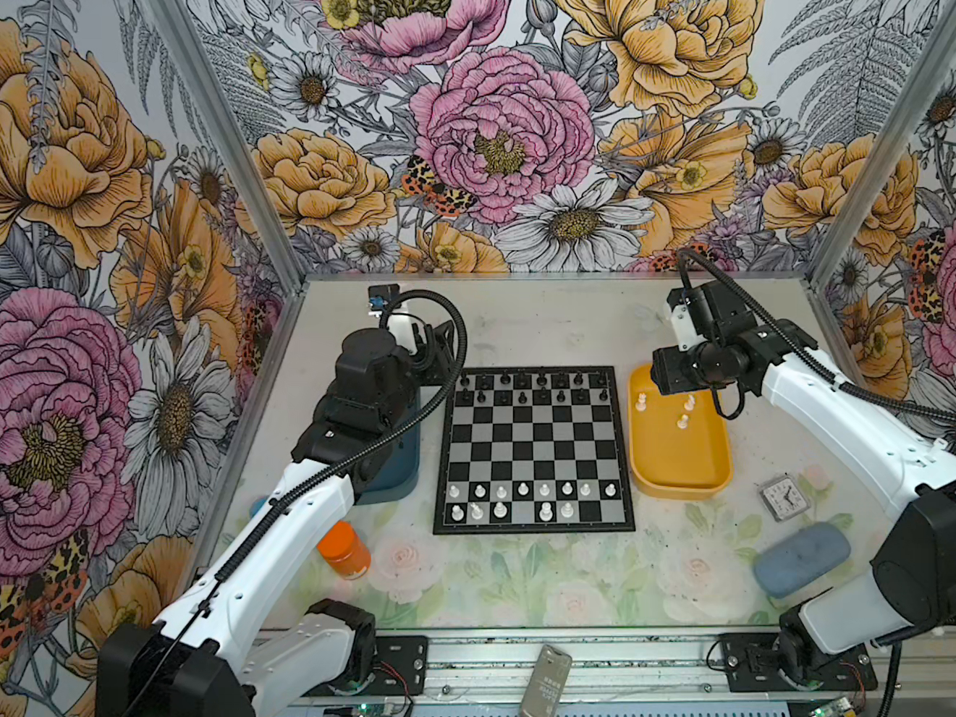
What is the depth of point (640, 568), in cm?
84.3
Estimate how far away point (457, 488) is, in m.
0.885
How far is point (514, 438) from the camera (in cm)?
95.8
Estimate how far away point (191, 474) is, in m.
0.903
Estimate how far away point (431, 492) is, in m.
0.912
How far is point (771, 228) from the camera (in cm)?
119.3
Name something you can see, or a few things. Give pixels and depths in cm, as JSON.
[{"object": "black and white chessboard", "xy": [548, 454], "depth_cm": 93.6}]
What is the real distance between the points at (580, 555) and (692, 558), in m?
0.173
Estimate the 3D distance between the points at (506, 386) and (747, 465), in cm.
44.8
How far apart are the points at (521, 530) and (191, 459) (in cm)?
55.4
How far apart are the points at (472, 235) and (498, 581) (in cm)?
69.3
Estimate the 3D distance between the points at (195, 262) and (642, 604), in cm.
89.9
